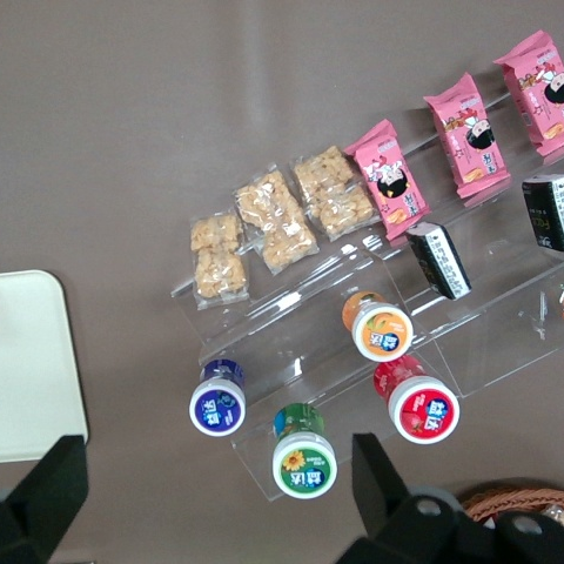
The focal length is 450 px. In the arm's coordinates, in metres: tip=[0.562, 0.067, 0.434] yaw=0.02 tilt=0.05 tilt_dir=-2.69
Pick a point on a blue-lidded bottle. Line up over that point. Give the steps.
Blue-lidded bottle: pixel (217, 405)
Going straight down, the gripper lands at: (263, 272)
Offset right in the image ≈ -0.041 m
Offset up in the image ≈ -0.108 m
Image right, in the arm's axes = (cos(yaw), sin(yaw)) = (cos(0.02), sin(0.02)) = (1.000, 0.020)
Image up, in the arm's axes = (-sin(yaw), cos(yaw)) = (-0.020, 1.000)
Move = offset right * image right + offset up * image up = -0.041 * (1.000, 0.020) + (-0.108) * (-0.020, 1.000) = (-0.039, -0.109) m
Goal = tip + move = (0.562, 0.067) + (-0.039, -0.109) = (0.523, -0.042) m
Length of the move = sqrt((-0.039)^2 + (-0.109)^2) = 0.116 m
Lined up before moving (within 0.02 m)? 0.116 >= 0.02, so no
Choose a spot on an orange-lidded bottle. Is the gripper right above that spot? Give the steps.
Orange-lidded bottle: pixel (378, 328)
Going straight down, the gripper lands at: (263, 272)
Offset right in the image ≈ 0.113 m
Offset up in the image ≈ -0.034 m
Image right, in the arm's axes = (cos(yaw), sin(yaw)) = (cos(0.02), sin(0.02)) = (1.000, 0.020)
Image up, in the arm's axes = (-sin(yaw), cos(yaw)) = (-0.020, 1.000)
Move = offset right * image right + offset up * image up = 0.113 * (1.000, 0.020) + (-0.034) * (-0.020, 1.000) = (0.114, -0.032) m
Goal = tip + move = (0.562, 0.067) + (0.114, -0.032) = (0.676, 0.035) m
Length of the move = sqrt(0.114^2 + (-0.032)^2) = 0.118 m
Lined up (within 0.02 m)? 0.118 >= 0.02, so no
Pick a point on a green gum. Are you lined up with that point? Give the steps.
Green gum: pixel (304, 461)
Going straight down, the gripper lands at: (263, 272)
Offset right in the image ≈ 0.039 m
Offset up in the image ≈ -0.134 m
Image right, in the arm's axes = (cos(yaw), sin(yaw)) = (cos(0.02), sin(0.02)) = (1.000, 0.020)
Image up, in the arm's axes = (-sin(yaw), cos(yaw)) = (-0.020, 1.000)
Move = offset right * image right + offset up * image up = 0.039 * (1.000, 0.020) + (-0.134) * (-0.020, 1.000) = (0.042, -0.133) m
Goal = tip + move = (0.562, 0.067) + (0.042, -0.133) = (0.604, -0.066) m
Length of the move = sqrt(0.042^2 + (-0.133)^2) = 0.139 m
Lined up (within 0.02 m)? 0.139 >= 0.02, so no
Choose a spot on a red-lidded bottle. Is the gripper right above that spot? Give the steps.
Red-lidded bottle: pixel (421, 411)
Going straight down, the gripper lands at: (263, 272)
Offset right in the image ≈ 0.136 m
Offset up in the image ≈ -0.090 m
Image right, in the arm's axes = (cos(yaw), sin(yaw)) = (cos(0.02), sin(0.02)) = (1.000, 0.020)
Image up, in the arm's axes = (-sin(yaw), cos(yaw)) = (-0.020, 1.000)
Move = offset right * image right + offset up * image up = 0.136 * (1.000, 0.020) + (-0.090) * (-0.020, 1.000) = (0.138, -0.087) m
Goal = tip + move = (0.562, 0.067) + (0.138, -0.087) = (0.700, -0.020) m
Length of the move = sqrt(0.138^2 + (-0.087)^2) = 0.163 m
Lined up (within 0.02 m)? 0.163 >= 0.02, so no
